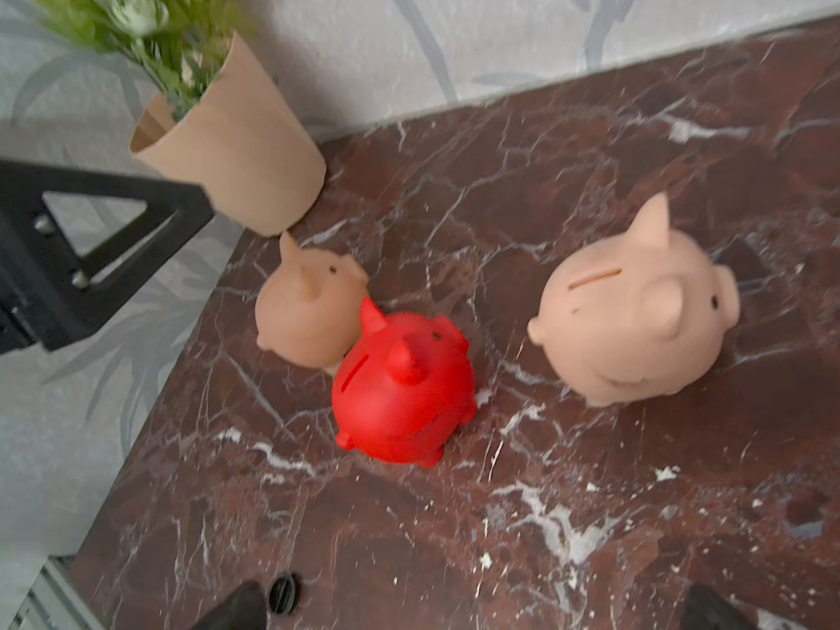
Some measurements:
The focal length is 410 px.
From the hand's current position, the red pig at [403, 390] is to the left.
Depth-wise, along the approach, the red pig at [403, 390] lies in front of the fingers by 19.4 centimeters.
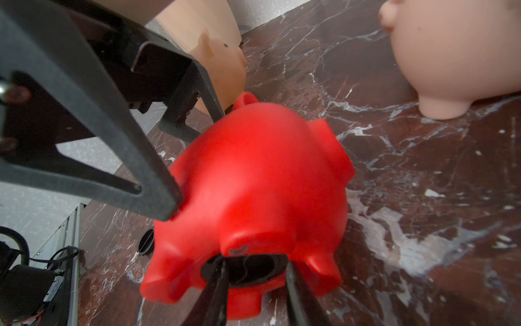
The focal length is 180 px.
From the hand's current position, the peach piggy bank at [456, 40] is to the right.
Depth-wise, along the approach, the peach piggy bank at [456, 40] lies in front of the fingers by 4.9 centimeters.
